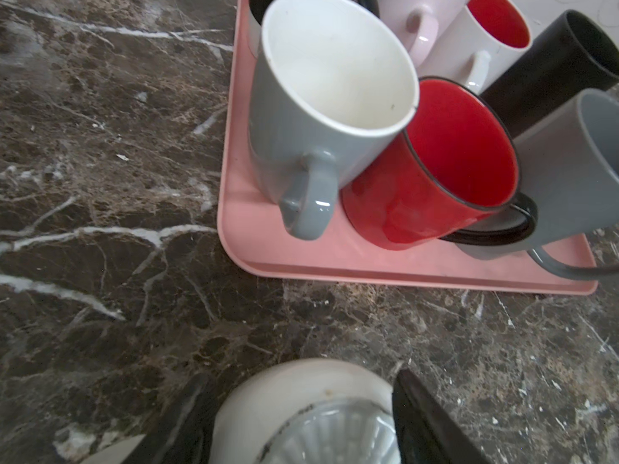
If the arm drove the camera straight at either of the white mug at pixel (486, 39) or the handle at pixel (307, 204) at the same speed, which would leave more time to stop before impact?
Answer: The white mug
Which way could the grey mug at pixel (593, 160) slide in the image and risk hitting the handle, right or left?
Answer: Left
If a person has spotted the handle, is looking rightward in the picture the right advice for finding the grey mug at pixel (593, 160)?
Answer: Yes
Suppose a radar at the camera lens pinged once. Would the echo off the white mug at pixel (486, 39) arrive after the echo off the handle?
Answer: Yes
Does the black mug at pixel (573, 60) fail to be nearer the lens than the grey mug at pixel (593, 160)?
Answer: Yes
